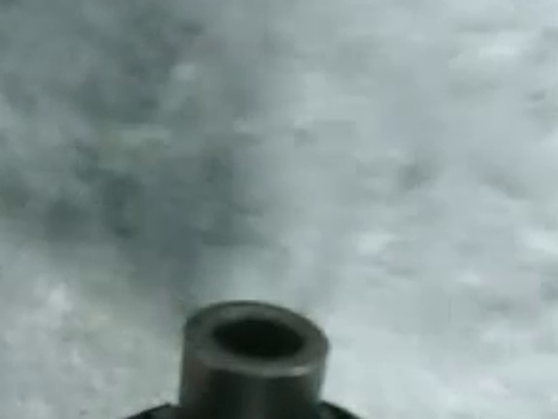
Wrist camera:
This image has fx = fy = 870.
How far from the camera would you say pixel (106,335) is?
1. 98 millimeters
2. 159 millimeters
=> 2
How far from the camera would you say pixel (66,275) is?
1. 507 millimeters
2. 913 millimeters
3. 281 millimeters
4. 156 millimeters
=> 4
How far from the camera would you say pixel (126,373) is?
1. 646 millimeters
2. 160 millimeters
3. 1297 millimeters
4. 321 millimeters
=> 2
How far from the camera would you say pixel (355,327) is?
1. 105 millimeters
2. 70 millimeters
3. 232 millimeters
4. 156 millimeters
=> 4
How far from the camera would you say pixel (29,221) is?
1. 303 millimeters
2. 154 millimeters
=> 2
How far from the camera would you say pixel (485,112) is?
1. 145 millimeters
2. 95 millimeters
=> 1
